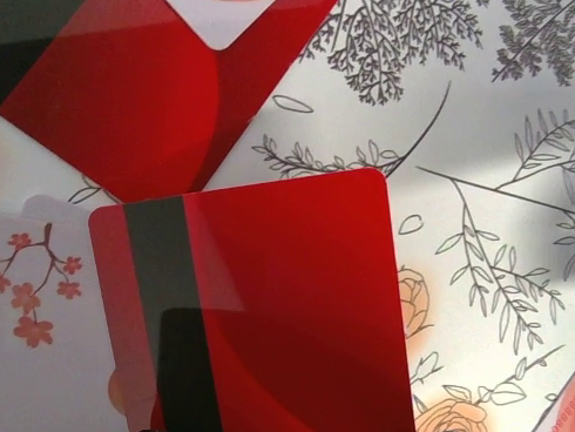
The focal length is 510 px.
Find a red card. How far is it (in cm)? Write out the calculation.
Pixel: (255, 306)
Edge pixels: (126, 399), (405, 359)
Size in the image = sqrt((405 - 126)^2 + (399 - 359)^2) = 282 px
True size: about 5.3 cm
Distance from the camera = focal length * true size / size in the image = 510 * 5.3 / 282 = 9.6 cm
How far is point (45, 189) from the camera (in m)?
0.09
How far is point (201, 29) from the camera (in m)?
0.10
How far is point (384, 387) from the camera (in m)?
0.09
